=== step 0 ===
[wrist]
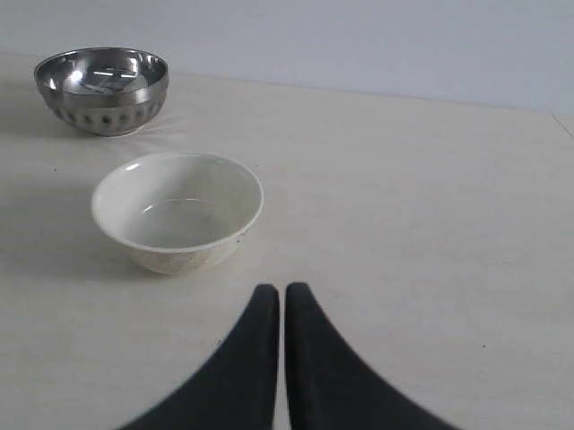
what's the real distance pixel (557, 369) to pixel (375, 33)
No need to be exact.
about 478 millimetres
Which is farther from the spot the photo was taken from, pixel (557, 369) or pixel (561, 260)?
pixel (561, 260)
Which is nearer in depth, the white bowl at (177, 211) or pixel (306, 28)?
the white bowl at (177, 211)
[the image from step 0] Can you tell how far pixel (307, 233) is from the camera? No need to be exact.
about 405 millimetres
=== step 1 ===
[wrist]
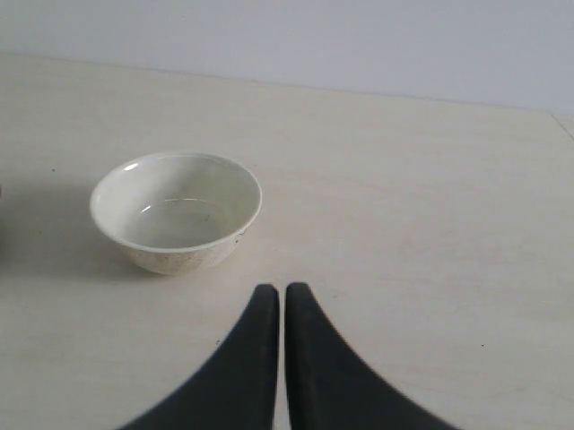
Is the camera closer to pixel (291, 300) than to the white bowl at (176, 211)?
yes
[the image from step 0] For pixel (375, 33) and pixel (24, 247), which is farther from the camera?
pixel (375, 33)
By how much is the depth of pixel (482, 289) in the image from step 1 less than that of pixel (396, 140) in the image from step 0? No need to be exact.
201 millimetres
